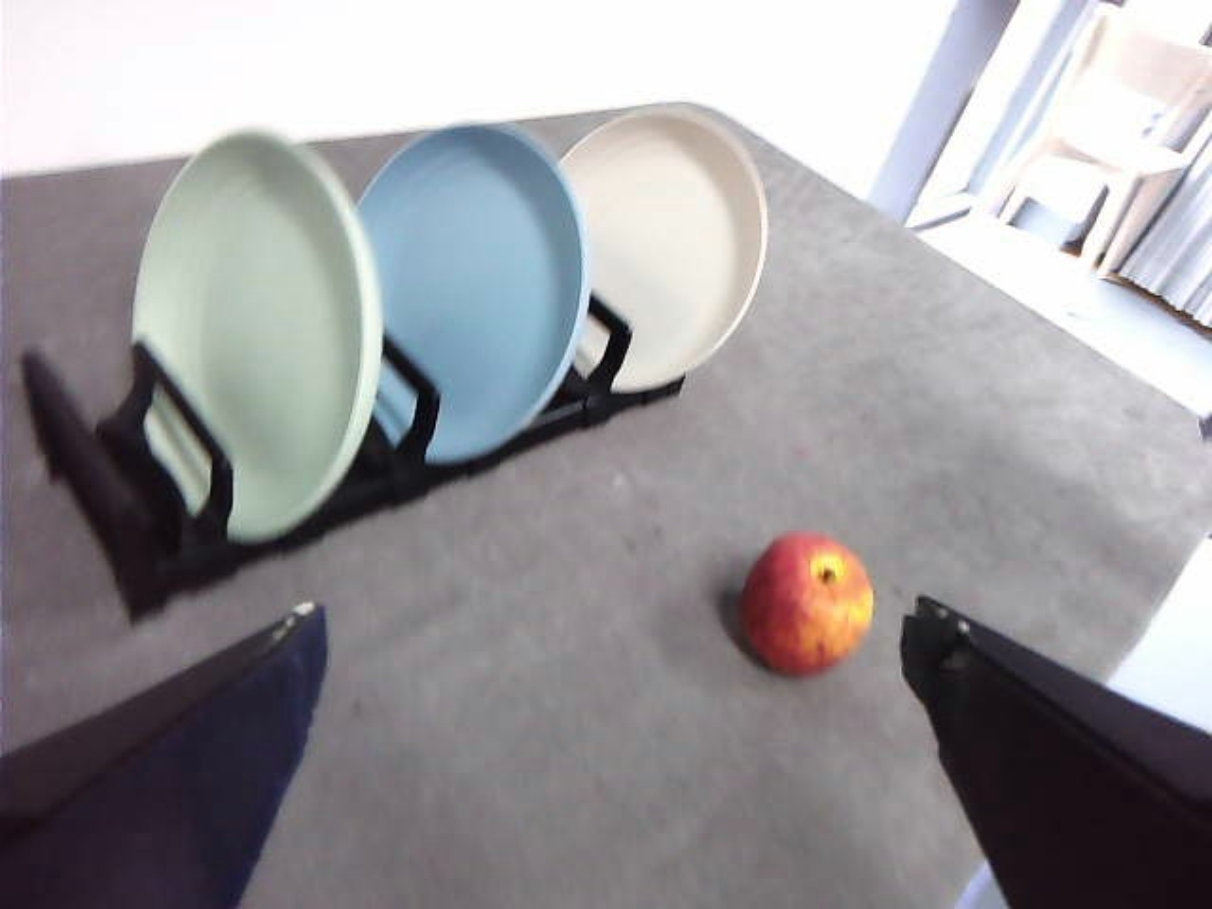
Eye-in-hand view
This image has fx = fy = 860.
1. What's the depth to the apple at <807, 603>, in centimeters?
46.5 cm.
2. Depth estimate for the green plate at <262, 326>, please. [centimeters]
46.6 cm.
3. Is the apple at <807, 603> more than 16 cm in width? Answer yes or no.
No.
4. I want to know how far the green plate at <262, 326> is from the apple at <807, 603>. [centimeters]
33.0 cm.
